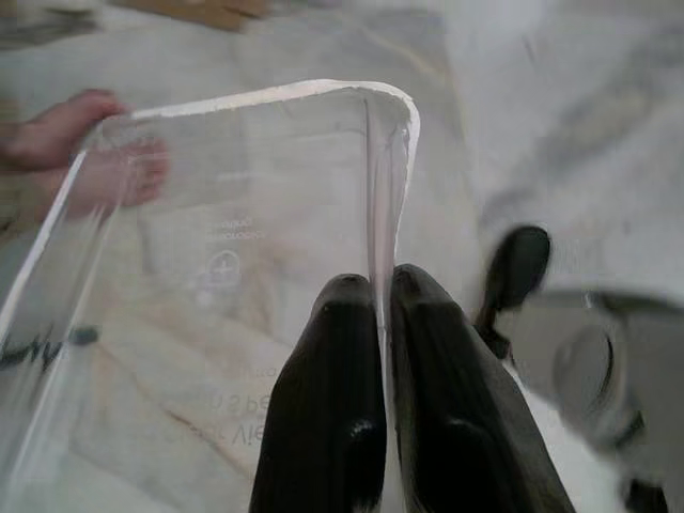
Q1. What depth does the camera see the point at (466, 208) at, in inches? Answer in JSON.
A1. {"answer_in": 24.7}

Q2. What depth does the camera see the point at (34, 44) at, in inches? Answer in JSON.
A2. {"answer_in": 33.5}

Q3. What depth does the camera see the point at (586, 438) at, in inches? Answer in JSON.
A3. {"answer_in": 9.5}

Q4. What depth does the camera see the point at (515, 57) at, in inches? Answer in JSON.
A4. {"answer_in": 24.7}

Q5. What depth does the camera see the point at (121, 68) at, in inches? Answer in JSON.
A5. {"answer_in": 31.8}

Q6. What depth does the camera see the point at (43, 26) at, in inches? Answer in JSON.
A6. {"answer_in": 33.4}

